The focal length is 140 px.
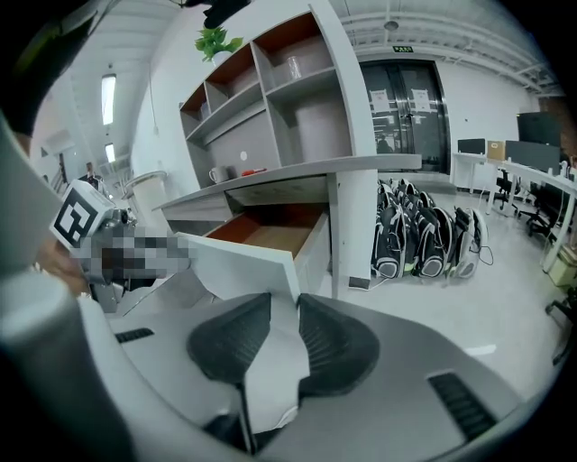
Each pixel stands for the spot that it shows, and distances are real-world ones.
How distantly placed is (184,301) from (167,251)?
37.04 inches

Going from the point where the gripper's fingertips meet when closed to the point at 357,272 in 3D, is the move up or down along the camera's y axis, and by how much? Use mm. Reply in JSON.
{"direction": "down", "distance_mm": 188}

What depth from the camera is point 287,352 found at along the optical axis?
48.5cm

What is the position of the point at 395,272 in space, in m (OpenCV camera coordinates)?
(0.616, 0.251, 0.638)

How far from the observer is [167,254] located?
0.14 metres

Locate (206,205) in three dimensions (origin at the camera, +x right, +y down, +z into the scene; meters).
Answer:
(-0.205, -0.058, 0.310)

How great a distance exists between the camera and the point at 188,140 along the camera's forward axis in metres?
0.63

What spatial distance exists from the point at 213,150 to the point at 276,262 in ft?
3.10

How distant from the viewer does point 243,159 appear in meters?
0.68

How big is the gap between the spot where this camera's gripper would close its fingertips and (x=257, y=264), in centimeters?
2.9

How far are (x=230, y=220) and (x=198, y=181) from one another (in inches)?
28.41

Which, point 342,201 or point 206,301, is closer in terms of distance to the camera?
point 342,201

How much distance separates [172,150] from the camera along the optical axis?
0.97 meters

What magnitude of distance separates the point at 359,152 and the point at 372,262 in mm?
592

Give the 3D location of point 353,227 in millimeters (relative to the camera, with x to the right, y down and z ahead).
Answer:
(295, -2, 570)

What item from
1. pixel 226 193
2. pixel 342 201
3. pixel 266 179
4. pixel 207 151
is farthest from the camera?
pixel 207 151

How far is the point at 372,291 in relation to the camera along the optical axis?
66.6 centimetres

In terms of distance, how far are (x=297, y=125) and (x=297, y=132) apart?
26 millimetres

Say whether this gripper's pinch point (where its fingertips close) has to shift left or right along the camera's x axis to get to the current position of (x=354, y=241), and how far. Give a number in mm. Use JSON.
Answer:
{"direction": "right", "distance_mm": 323}

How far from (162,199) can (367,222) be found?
5.572 ft

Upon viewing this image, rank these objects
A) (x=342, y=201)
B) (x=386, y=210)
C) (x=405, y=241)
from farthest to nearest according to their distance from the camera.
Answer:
(x=386, y=210), (x=405, y=241), (x=342, y=201)

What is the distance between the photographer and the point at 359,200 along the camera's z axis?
506 mm

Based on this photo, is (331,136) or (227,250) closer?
(227,250)

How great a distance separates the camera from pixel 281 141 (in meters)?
0.45

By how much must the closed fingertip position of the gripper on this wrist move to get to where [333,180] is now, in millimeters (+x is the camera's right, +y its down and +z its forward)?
(62, -111, 47)

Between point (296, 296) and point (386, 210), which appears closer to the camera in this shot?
point (296, 296)

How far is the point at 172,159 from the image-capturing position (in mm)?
1033
